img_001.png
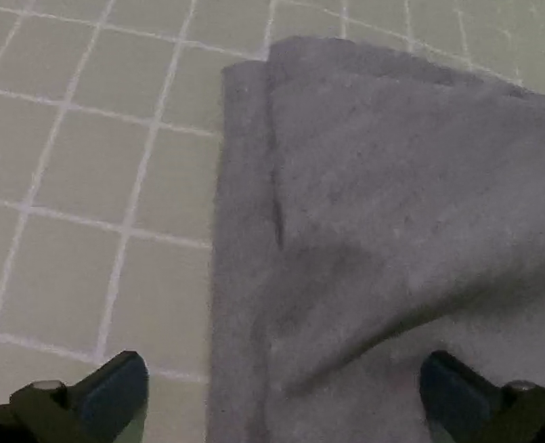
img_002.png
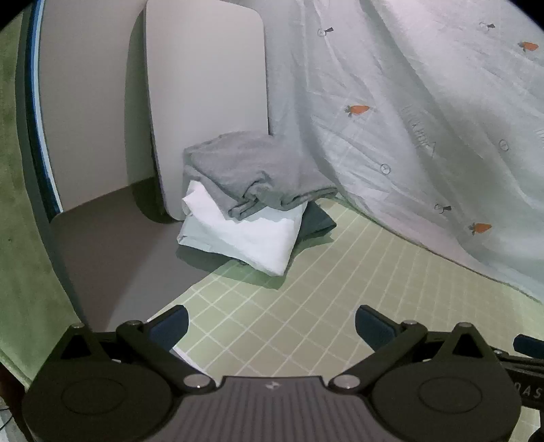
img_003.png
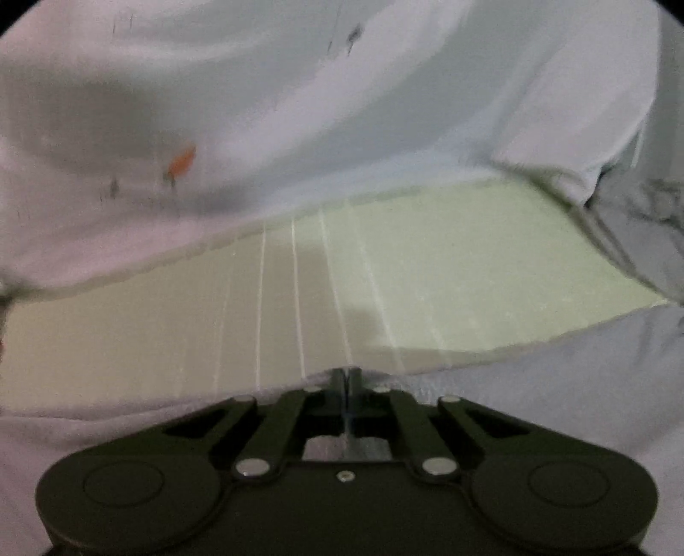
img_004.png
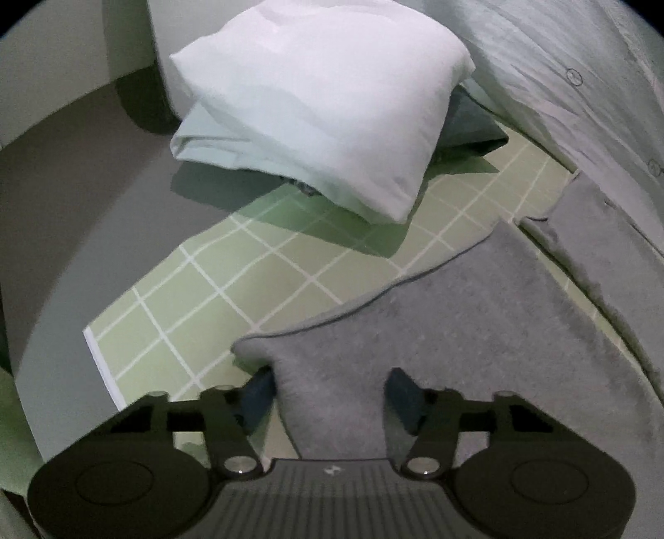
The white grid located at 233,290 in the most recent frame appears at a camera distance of 20.0 cm.
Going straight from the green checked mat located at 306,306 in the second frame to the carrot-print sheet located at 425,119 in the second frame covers 50.5 cm.
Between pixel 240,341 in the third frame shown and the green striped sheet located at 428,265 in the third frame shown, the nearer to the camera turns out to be pixel 240,341 in the third frame shown.
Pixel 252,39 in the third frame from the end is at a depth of 59.8 cm.
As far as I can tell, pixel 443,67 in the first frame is 23.0 cm from the camera.
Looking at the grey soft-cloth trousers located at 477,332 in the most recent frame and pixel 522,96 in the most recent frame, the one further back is pixel 522,96 in the most recent frame.
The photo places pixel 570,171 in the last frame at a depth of 32.3 cm.
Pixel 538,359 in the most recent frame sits 16.9 cm from the camera.
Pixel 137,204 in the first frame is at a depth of 16.8 cm.
